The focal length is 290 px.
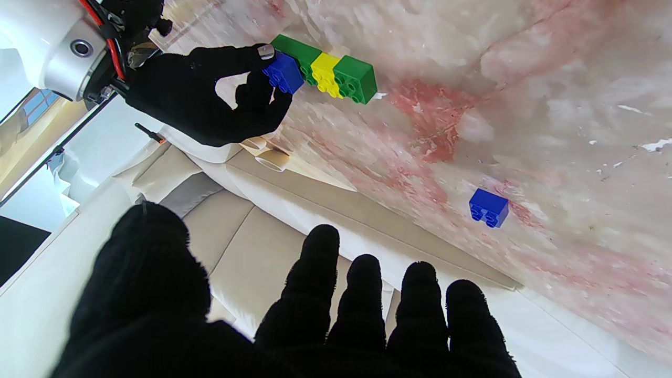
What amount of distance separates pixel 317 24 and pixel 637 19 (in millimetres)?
201

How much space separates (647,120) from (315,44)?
240 mm

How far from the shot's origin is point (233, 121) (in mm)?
287

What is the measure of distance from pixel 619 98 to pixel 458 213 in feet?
0.811

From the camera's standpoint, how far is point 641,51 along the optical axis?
0.119 metres

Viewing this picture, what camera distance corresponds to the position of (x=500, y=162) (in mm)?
238

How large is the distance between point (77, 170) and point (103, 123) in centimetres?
55.4

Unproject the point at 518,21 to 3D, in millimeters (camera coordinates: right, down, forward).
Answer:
(89, -85, 141)

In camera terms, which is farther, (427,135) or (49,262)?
(49,262)

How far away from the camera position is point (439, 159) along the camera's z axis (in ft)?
0.969

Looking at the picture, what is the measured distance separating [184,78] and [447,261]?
1.514ft

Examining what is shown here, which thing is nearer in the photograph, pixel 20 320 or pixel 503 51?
pixel 503 51

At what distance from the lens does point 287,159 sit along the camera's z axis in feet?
2.426

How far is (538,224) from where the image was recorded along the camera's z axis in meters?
0.277

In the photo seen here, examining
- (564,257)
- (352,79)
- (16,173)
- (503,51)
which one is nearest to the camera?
(503,51)

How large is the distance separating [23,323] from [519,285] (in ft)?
4.028

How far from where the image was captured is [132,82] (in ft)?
0.811

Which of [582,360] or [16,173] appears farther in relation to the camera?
[16,173]

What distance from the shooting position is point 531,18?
13.6 cm

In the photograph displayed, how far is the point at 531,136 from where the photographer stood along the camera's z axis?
19.5 cm

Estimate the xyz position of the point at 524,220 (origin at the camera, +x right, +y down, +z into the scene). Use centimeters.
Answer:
(18.5, 2.7, 28.7)

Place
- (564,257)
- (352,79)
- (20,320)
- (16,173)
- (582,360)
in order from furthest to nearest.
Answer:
(16,173), (20,320), (582,360), (564,257), (352,79)

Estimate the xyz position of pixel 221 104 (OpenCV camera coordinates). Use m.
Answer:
(-0.114, -0.086, 0.275)
